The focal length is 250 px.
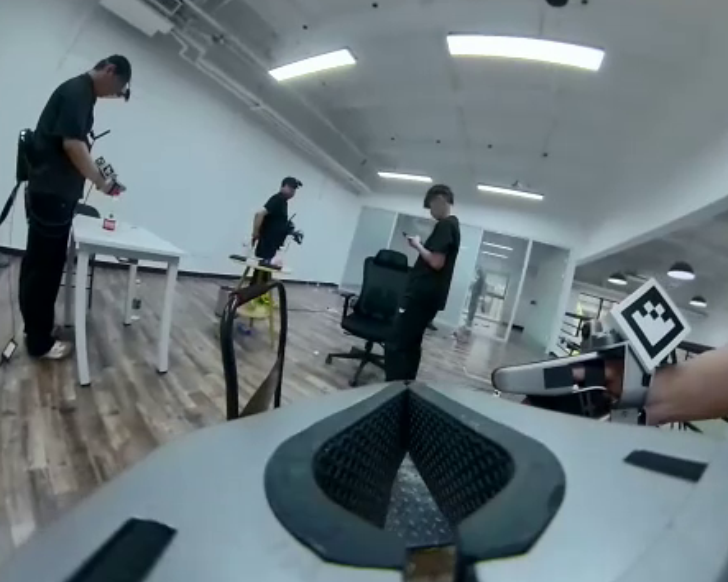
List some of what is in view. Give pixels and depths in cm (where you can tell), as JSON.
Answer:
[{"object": "white counter", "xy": [119, 244]}, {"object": "office chair", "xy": [372, 308], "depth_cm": 233.3}]

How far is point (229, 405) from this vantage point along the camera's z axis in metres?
0.52

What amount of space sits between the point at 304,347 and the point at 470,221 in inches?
174.84

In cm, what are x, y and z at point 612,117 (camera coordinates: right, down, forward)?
(317.3, -221.5, 177.3)

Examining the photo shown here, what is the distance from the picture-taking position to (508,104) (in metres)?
2.54

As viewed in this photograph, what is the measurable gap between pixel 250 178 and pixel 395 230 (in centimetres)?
335.1

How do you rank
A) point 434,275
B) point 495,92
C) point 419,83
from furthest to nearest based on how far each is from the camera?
point 419,83
point 495,92
point 434,275

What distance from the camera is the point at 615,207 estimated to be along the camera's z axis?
258.7 cm

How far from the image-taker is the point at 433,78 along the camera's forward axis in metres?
2.56

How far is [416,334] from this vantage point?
1569 millimetres

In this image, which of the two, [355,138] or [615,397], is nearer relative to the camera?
[615,397]

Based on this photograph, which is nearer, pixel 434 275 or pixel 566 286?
pixel 434 275

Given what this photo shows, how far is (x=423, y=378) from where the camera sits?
2.28 metres

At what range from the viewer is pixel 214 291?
3.19 metres

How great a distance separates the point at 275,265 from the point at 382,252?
973mm

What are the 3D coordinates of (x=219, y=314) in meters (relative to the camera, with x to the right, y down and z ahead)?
(-1.504, 0.267, 2.467)

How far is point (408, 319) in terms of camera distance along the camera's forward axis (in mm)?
1552

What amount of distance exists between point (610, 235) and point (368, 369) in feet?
13.40
